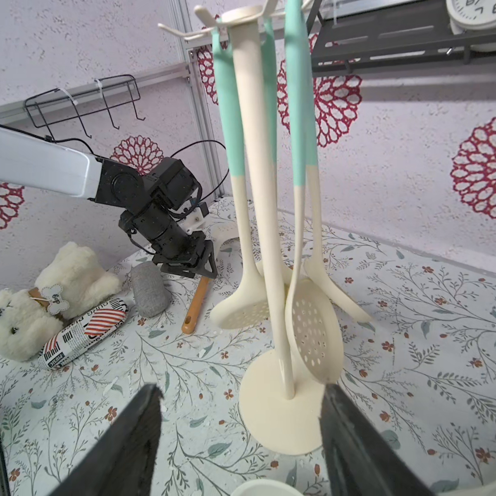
Please estimate the fingertips' distance from the brown handle. In inches, please. No need to be exact.
17 in.
